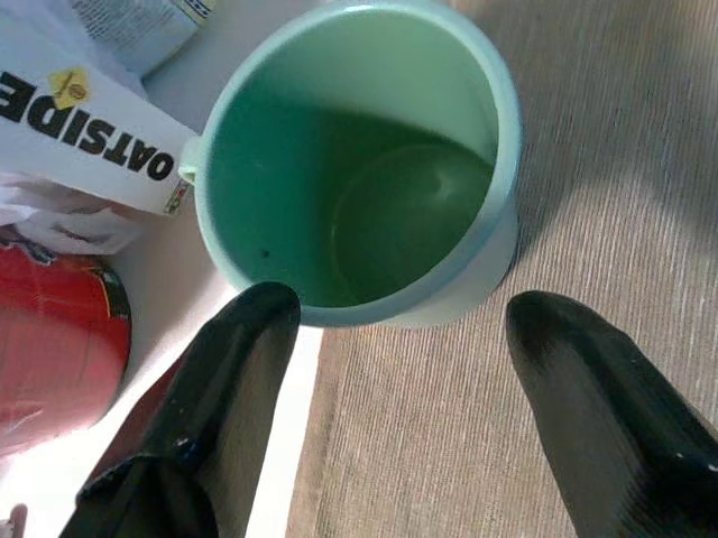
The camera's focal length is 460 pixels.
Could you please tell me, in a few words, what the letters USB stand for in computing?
Universal Serial Bus
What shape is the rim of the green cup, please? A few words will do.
Round, like a circle
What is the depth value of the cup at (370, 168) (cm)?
approximately 18.0 centimetres
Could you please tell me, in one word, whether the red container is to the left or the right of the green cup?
Left
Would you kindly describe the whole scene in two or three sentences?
A light green cup stands on a brownish woven surface, between two dark gripper fingers. To the left, on a white surface, there are a white carton with black lettering, a red container and some crumpled wrapping. Bright light and shadows fall across the scene.
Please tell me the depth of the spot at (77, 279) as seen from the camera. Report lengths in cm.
approximately 20.4 centimetres
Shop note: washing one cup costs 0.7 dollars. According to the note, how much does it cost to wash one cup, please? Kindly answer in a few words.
0.7 dollars
